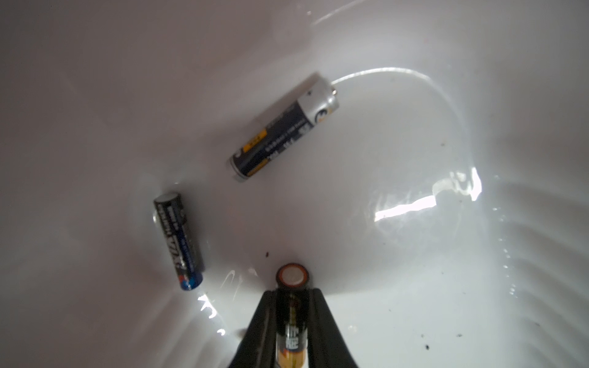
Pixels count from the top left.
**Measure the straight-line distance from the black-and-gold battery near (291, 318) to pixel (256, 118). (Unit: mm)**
Around 71 mm, point to point.

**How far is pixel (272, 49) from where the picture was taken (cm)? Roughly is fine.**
I'd say 7 cm.

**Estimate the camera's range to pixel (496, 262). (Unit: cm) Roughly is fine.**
Around 8 cm.

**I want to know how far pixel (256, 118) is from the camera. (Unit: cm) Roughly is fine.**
Around 7 cm.

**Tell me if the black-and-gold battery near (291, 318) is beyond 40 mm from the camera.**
yes

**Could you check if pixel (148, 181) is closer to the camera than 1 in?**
no

